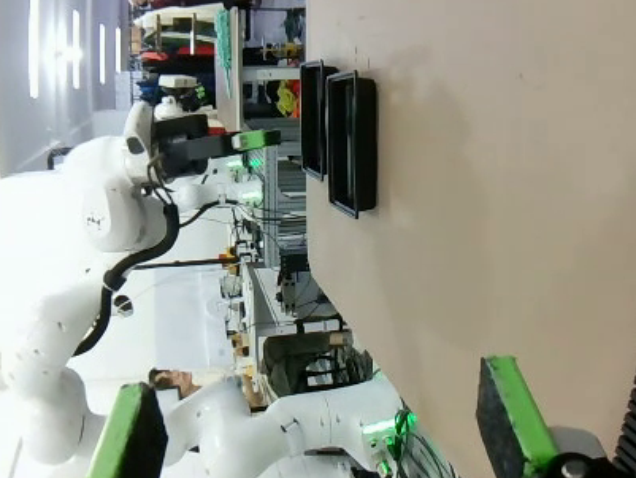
Need depth of pixel (252, 337) from the camera.
a. 1516 mm
b. 492 mm
c. 2659 mm
d. 864 mm
Answer: c. 2659 mm
Calculate the distance from pixel (554, 94) to pixel (363, 450).
a. 1774 mm
b. 7146 mm
c. 884 mm
d. 3561 mm
Answer: c. 884 mm
Guess how far pixel (554, 94) is from the lens.
a. 1356 mm
b. 702 mm
c. 364 mm
Answer: c. 364 mm
